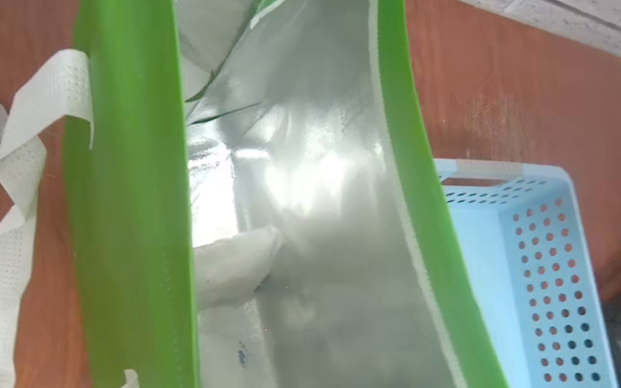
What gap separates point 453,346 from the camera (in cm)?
21.9

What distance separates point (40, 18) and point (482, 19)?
0.544 metres

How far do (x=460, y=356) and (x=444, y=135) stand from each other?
0.394 meters

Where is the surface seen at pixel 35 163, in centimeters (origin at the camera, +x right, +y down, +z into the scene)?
(-12.4, -1.3, 19.3)

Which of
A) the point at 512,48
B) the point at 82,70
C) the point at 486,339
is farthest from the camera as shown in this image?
the point at 512,48

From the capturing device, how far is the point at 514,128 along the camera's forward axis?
640mm

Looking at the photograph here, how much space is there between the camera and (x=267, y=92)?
34.3 cm

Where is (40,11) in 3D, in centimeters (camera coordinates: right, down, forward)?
(-23.8, -14.8, 39.7)

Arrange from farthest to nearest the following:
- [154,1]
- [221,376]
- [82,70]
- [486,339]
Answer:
[221,376] > [486,339] > [82,70] > [154,1]

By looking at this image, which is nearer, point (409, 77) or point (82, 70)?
point (82, 70)

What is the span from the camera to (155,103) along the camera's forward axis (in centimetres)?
12.4

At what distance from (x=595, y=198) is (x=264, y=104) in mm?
525

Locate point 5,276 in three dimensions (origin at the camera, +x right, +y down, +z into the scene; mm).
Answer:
(-152, 38, 205)

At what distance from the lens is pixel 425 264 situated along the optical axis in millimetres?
233

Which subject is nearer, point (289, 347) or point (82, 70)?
point (82, 70)

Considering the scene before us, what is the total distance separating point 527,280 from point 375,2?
39.7 centimetres

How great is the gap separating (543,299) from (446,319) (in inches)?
13.94

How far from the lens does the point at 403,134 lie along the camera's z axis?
0.244 m

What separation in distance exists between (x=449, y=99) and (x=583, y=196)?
23.1 cm

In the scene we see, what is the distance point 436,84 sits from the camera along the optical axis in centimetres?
59.8

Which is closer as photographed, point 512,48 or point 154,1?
point 154,1

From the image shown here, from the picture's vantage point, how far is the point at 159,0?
128mm

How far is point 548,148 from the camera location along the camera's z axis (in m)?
0.657
